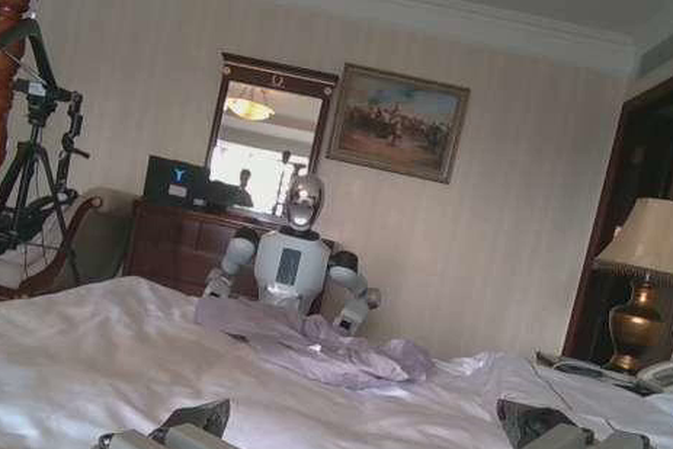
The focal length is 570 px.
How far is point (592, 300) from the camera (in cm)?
352.2
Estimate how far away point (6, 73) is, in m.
1.334
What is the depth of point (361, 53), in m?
3.607
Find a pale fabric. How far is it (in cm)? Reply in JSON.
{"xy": [0, 393], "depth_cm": 68.5}
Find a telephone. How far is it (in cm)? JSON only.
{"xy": [672, 377], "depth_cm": 202.8}
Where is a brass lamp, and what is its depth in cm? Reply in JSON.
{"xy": [653, 250], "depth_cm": 222.0}
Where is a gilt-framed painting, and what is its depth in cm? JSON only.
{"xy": [397, 122], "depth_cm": 361.6}
